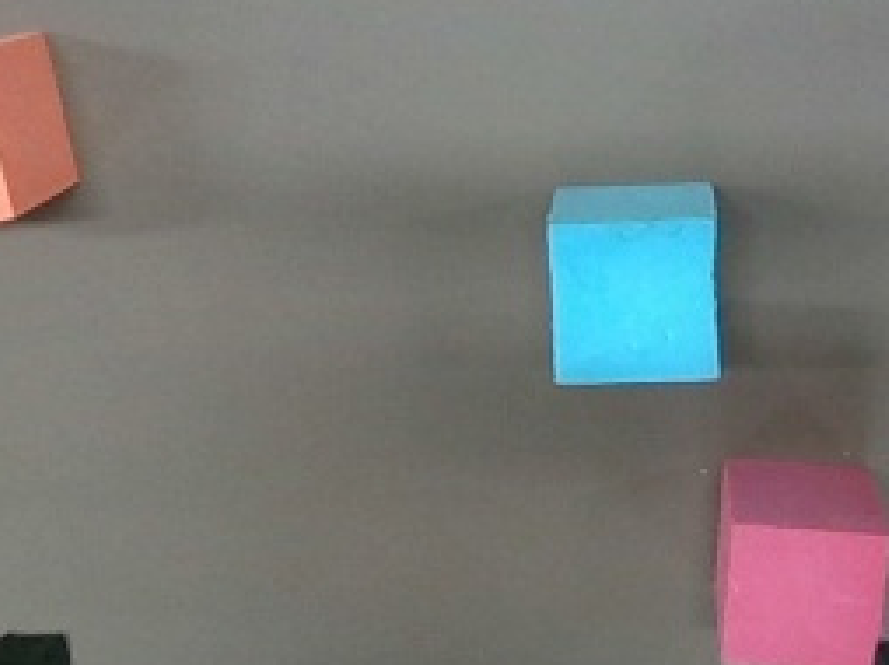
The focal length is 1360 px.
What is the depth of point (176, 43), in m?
0.531
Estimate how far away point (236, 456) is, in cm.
56.6
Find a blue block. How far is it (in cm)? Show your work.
Location: (628, 246)
Endpoints: (552, 287), (717, 281)
Size in pixels = √((717 - 552)² + (287 - 281)²) = 165 px
Physical size ≈ 5.7 cm
Distance = focal length × physical size / size in pixels = 1360 × 5.7 / 165 = 47.0 cm
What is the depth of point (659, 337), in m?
0.480
